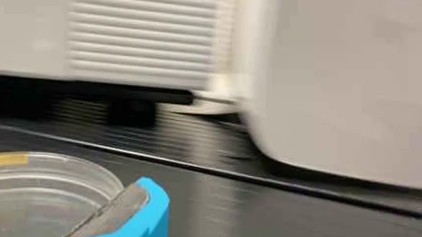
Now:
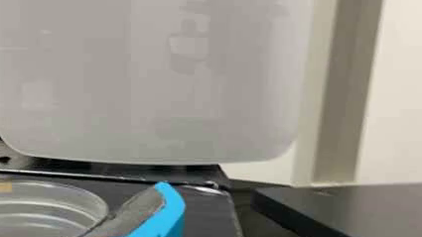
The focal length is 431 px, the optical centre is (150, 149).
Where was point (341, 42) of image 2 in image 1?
out of view
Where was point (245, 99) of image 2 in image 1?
out of view
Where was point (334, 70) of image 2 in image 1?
out of view
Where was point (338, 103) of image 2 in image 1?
out of view
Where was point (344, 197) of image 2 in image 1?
out of view
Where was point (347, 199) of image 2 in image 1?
out of view
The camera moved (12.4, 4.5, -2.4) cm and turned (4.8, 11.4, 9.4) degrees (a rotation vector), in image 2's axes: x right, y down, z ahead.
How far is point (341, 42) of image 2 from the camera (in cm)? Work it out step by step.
In image 1: out of view, so can't triangulate
Depth: about 23.6 cm
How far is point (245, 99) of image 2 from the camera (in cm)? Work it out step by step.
In image 1: out of view, so can't triangulate
Depth: about 32.6 cm
